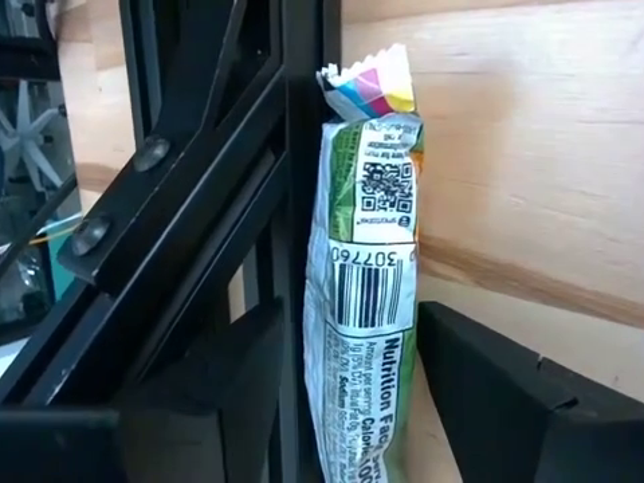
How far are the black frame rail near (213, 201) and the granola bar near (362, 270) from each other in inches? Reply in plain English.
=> Around 1.5 inches.
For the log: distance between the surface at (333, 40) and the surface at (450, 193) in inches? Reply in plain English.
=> approx 1.9 inches
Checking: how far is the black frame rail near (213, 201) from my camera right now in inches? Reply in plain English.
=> 3.9 inches from the camera.
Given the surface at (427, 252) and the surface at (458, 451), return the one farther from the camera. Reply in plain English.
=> The surface at (427, 252) is deeper.
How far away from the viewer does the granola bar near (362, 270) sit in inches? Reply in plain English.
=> It's roughly 3.5 inches from the lens.
